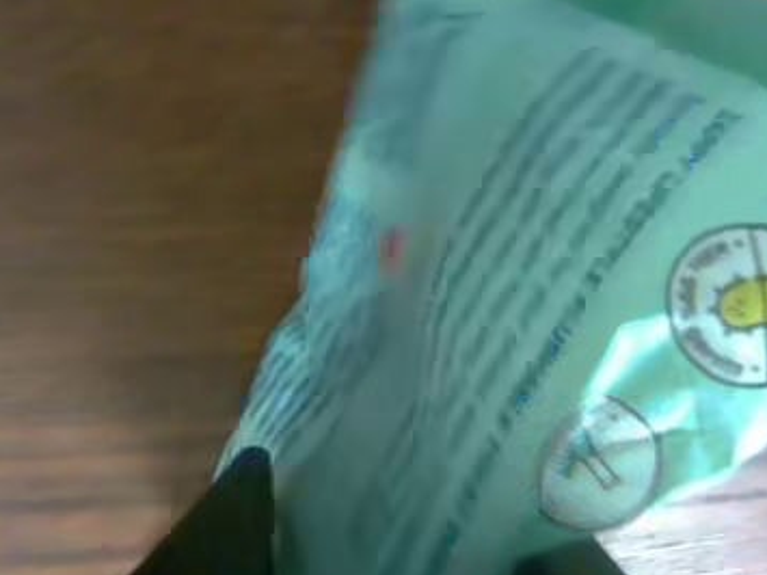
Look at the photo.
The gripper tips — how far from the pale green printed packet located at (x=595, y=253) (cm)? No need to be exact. 5 cm
